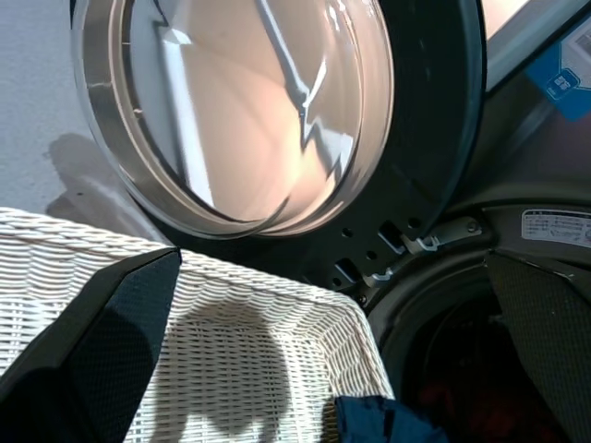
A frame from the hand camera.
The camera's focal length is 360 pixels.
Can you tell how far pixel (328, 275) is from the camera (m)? 0.375 metres
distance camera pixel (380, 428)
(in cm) 33.9 centimetres
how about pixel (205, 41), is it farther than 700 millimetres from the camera no
